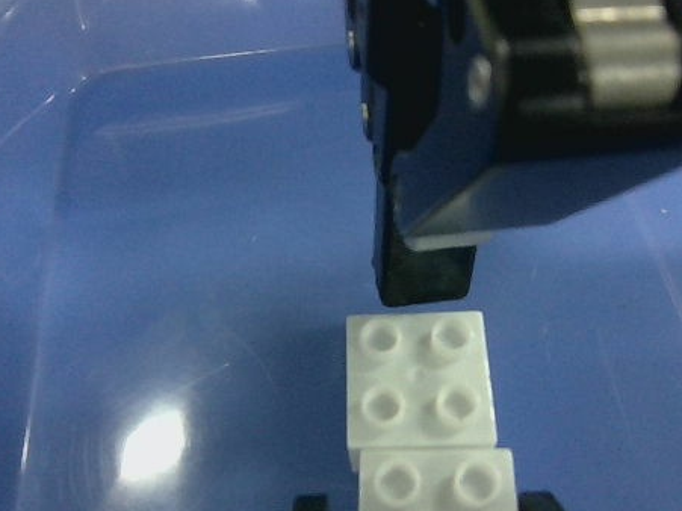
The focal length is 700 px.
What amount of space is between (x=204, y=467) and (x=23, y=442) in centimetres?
4.6

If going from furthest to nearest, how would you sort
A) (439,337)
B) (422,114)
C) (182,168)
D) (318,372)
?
(182,168), (318,372), (439,337), (422,114)

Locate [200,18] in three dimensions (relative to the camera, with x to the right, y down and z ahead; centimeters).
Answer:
(-4.6, -7.7, 23.5)

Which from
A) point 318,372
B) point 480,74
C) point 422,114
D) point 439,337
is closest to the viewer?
point 480,74

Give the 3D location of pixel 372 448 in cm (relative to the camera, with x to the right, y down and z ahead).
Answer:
(0.7, 4.0, 14.3)

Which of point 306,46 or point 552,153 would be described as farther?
point 306,46

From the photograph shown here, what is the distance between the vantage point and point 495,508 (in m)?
0.134

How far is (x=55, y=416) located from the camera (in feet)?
0.582

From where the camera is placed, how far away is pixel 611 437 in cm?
16.3

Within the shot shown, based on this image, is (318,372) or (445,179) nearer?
(445,179)

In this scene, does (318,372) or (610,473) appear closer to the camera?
(610,473)

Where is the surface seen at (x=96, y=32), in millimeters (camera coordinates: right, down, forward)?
(-80, -73, 235)

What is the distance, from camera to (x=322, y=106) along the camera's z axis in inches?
9.06

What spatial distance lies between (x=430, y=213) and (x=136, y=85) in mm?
176

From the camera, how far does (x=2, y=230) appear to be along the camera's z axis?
0.195 m

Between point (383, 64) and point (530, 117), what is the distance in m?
0.045

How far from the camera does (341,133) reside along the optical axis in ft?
0.732

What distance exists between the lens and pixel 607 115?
0.063 metres

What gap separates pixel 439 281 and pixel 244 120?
0.329 feet

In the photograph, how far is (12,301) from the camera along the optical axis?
7.41 inches

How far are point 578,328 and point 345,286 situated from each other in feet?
0.205

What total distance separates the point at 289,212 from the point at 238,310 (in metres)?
0.035

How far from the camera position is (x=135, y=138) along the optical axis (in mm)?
229
